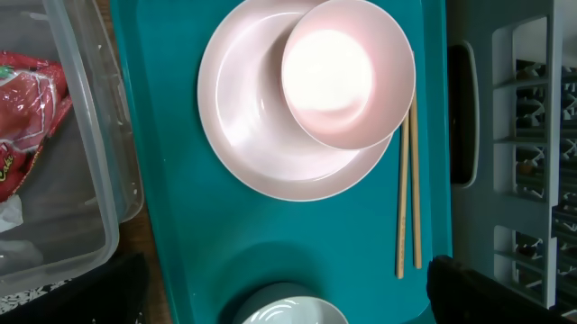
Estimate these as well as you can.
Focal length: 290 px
Prompt: Where do I need to move, side to side and up and down, to be pointing at the grey dish rack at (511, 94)? Use a full sentence.
Response: Lining the jaws up with the grey dish rack requires a translation of 20.2 centimetres right and 1.3 centimetres up.

Prompt: Where do I need to move, side to side and up and down, to be pointing at the pink bowl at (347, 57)? Use a full sentence.
Response: Lining the jaws up with the pink bowl requires a translation of 5.6 centimetres right and 4.1 centimetres up.

Prompt: What side-to-side motion aligns the claw with the white tissue at (14, 203)? Use a full sentence.
Response: Lining my fingers up with the white tissue at (14, 203) takes a sideways move of 20.5 centimetres left.

Prompt: Distance, please: fingertips to the plate at (297, 170). Use a full sentence.
Response: The gap from the gripper tips to the plate at (297, 170) is around 18.5 centimetres.

Prompt: What is the remaining forward travel for the fingers to reach the grey dish rack? Use a full sentence.
Response: Measured along the approach axis, the fingertips are short of the grey dish rack by 19.4 centimetres.

